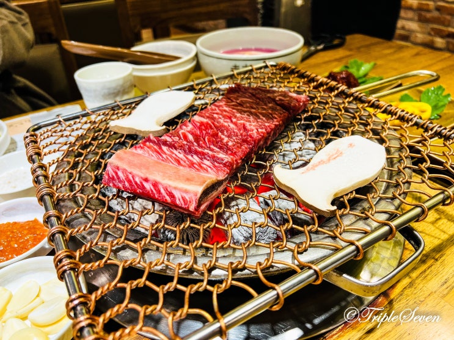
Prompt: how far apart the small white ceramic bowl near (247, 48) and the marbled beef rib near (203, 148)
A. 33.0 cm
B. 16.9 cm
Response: A

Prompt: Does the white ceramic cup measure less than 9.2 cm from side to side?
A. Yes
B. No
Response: A

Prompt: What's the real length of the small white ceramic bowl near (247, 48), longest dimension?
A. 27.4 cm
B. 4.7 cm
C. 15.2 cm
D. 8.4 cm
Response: C

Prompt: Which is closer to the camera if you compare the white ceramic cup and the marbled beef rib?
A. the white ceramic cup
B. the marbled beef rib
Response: B

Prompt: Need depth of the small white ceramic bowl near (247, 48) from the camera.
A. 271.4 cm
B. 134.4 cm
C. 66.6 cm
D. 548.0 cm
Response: C

